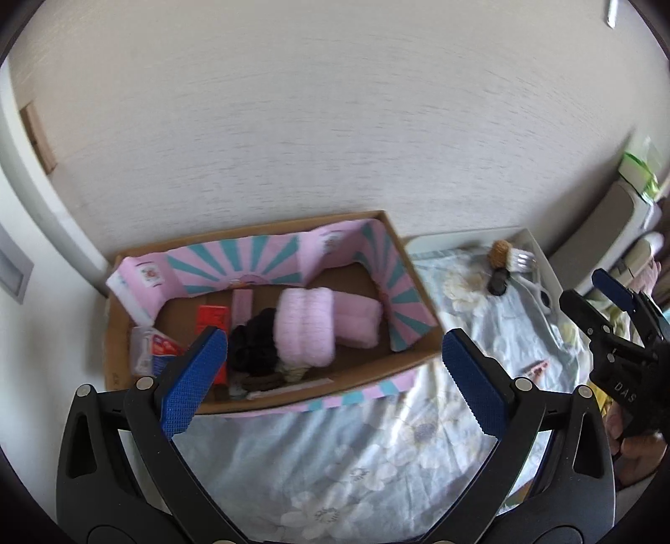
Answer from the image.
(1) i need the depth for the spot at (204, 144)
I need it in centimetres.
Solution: About 18.8 cm from the camera.
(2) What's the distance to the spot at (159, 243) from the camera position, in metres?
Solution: 0.231 m or so.
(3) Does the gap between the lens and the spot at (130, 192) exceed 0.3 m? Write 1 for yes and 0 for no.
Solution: 0
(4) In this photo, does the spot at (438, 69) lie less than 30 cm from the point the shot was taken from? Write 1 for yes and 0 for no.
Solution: 1
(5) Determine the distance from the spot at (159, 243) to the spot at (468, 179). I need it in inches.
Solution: That's roughly 14.4 in.
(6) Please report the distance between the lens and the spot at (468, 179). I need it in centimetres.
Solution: 27.4 cm, roughly.
